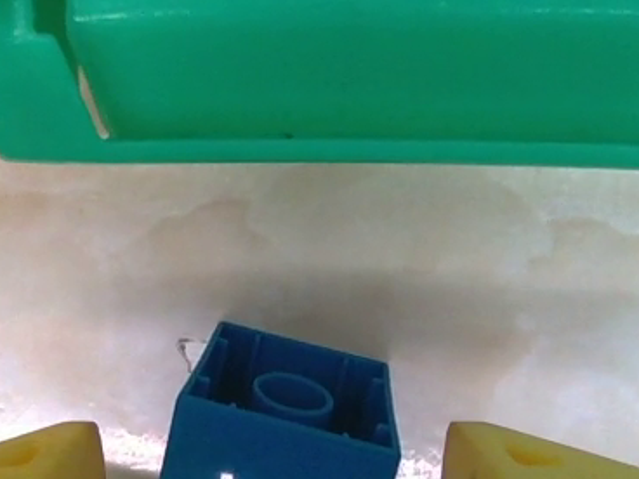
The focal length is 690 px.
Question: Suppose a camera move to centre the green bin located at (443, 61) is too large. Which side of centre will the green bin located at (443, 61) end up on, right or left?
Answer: Left

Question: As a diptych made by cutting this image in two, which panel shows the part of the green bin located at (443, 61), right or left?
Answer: Right

